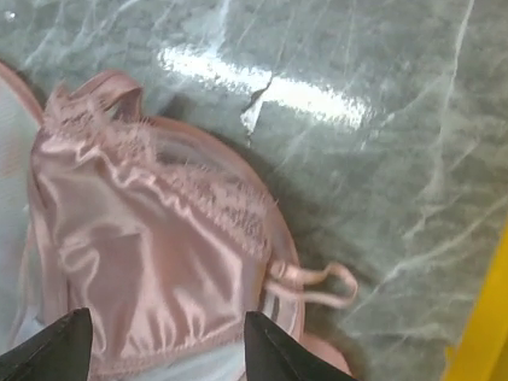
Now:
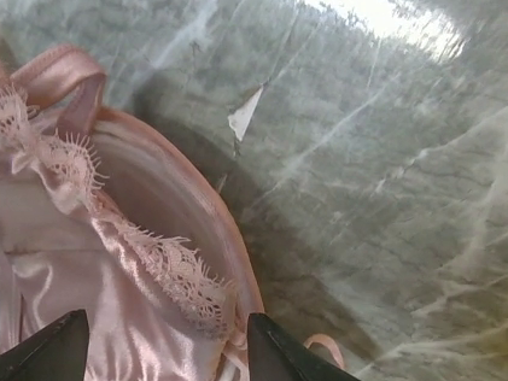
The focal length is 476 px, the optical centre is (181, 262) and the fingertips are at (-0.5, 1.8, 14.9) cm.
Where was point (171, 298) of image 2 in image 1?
[221, 228]
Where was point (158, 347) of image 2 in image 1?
[205, 294]
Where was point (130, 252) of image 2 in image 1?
[185, 200]
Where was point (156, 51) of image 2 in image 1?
[177, 76]
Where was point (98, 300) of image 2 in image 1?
[139, 279]
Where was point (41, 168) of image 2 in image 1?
[105, 150]
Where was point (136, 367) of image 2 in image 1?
[182, 326]
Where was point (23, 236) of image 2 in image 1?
[75, 229]
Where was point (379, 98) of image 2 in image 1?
[353, 84]
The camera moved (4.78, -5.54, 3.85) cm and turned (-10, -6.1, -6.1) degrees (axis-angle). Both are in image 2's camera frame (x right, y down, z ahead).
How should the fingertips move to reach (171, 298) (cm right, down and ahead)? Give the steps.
Same point in image 1: (221, 228)
Lens distortion: small
Corrected for the turn = (221, 228) rotated by (10, 6.1, 6.1) degrees = (283, 149)
Shift in y = 149 − 298 = -149 px
Pixels from centre = 149 − 262 = -113 px
Depth = (focal length × move down − pixels from centre × move ahead) / shift = (476 × (-5.54) − (-113) × 3.85) / (-149) = (-2637.04 − (-435.05)) / (-149) = -2201.99 / (-149) = 14.8 cm
Right of the camera = (x − centre x) × depth / focal length = (171 − 181) × 14.8 / 476 = -0.3 cm
Down from the camera = (y − centre y) × depth / focal length = (298 − 262) × 14.8 / 476 = 1.1 cm
Offset = (right, down, depth) − fingertips = (-0.3, 1.1, 14.8) − (-0.5, 1.8, 14.9) = (0.2, -0.7, -0.1) cm
Would the fingertips close on that exact spot? yes
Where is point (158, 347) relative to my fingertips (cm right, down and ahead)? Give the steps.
Same point in image 1: (205, 294)
Lens distortion: small
Corrected for the turn = (205, 294) rotated by (10, 6.1, 6.1) degrees = (257, 216)
Shift in y = 216 − 347 = -131 px
Pixels from centre = 216 − 262 = -46 px
Depth = (focal length × move down − pixels from centre × move ahead) / shift = (476 × (-5.54) − (-46) × 3.85) / (-131) = (-2637.04 − (-177.1)) / (-131) = -2459.94 / (-131) = 18.8 cm
Right of the camera = (x − centre x) × depth / focal length = (158 − 181) × 18.8 / 476 = -0.9 cm
Down from the camera = (y − centre y) × depth / focal length = (347 − 262) × 18.8 / 476 = 3.4 cm
Offset = (right, down, depth) − fingertips = (-0.9, 3.4, 18.8) − (-0.5, 1.8, 14.9) = (-0.4, 1.6, 3.9) cm
Would the fingertips close on that exact spot? no
